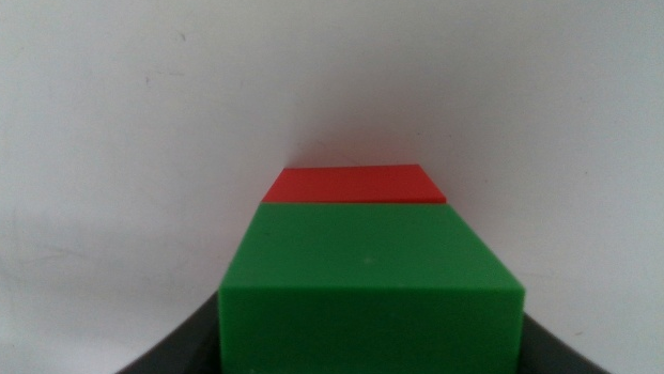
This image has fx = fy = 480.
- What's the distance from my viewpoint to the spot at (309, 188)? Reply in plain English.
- As far as I can tell, the spot at (309, 188) is 5.8 inches from the camera.
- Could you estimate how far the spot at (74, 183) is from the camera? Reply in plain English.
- The spot at (74, 183) sits 7.0 inches from the camera.
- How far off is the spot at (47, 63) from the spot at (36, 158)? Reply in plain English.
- The 3D distance between the spot at (36, 158) and the spot at (47, 63) comes to 1.4 inches.
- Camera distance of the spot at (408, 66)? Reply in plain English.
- In this image, the depth of the spot at (408, 66) is roughly 6.5 inches.
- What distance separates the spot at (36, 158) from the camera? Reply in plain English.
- Measured from the camera, the spot at (36, 158) is 6.9 inches away.
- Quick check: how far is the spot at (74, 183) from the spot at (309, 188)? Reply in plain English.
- The spot at (74, 183) and the spot at (309, 188) are 3.6 inches apart.
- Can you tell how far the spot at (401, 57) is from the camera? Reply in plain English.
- The z-distance from the camera to the spot at (401, 57) is 6.5 inches.
